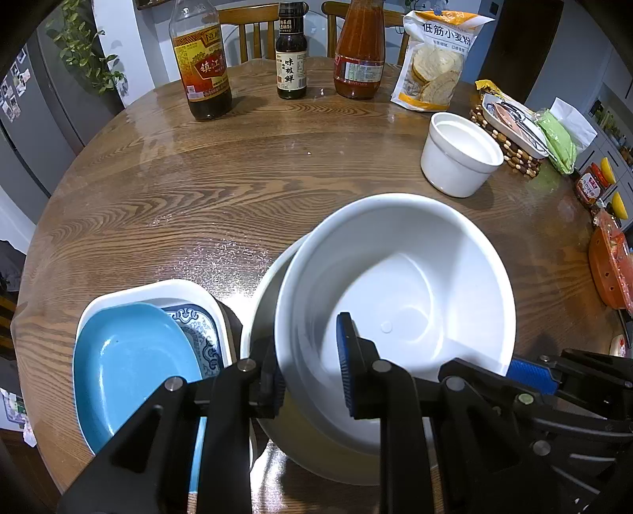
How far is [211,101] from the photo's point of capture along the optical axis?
25.0 cm

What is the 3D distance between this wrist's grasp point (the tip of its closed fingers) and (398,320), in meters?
0.047

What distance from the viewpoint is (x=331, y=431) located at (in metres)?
0.078

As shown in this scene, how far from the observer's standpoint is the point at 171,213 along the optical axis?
202mm

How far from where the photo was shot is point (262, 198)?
0.213 m

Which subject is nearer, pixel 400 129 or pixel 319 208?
pixel 319 208

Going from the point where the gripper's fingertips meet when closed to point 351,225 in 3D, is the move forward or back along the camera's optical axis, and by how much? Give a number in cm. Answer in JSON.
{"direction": "back", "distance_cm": 2.5}

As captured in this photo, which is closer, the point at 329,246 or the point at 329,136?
the point at 329,246

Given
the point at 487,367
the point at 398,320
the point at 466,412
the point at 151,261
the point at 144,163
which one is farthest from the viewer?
the point at 144,163

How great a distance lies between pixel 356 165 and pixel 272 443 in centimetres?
25.7

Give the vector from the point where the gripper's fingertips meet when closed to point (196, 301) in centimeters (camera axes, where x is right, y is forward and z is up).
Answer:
(-8.4, 2.1, 0.5)

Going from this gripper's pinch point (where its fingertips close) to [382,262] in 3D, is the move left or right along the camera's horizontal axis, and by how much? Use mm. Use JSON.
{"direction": "right", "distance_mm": 37}

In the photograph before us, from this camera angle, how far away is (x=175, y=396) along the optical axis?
60 millimetres

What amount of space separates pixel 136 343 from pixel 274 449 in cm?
12.5

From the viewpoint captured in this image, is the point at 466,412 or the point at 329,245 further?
the point at 329,245

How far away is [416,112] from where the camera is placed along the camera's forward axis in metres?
0.309

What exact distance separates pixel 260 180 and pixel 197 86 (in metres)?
0.171

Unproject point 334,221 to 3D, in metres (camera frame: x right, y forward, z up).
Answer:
(0.007, 0.098, 0.015)

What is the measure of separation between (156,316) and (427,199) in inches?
6.80

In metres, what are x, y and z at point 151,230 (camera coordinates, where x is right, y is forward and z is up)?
(-0.161, 0.194, 0.027)

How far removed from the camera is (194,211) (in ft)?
0.669

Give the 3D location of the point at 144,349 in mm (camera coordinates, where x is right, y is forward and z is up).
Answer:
(-126, 135, -66)

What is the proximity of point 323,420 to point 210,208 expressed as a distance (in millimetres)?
195

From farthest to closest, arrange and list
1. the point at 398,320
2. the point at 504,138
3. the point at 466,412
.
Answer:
the point at 504,138
the point at 398,320
the point at 466,412

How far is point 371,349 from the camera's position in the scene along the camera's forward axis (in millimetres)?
92

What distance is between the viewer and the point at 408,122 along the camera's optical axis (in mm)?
290

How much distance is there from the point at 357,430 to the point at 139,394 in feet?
0.505
